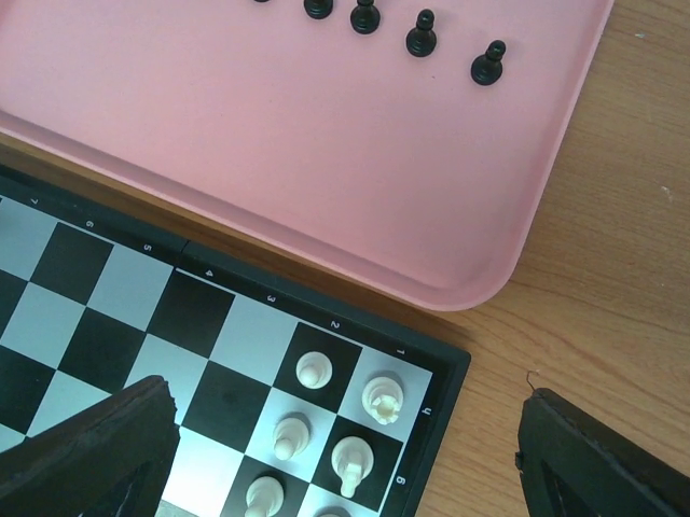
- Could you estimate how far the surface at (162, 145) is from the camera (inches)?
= 8.7
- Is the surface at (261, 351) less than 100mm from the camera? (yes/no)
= No
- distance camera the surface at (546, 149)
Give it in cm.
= 20.8
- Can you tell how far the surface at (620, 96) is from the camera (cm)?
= 21.6
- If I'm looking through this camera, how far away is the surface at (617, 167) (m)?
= 0.212
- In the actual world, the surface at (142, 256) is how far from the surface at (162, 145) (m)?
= 0.062
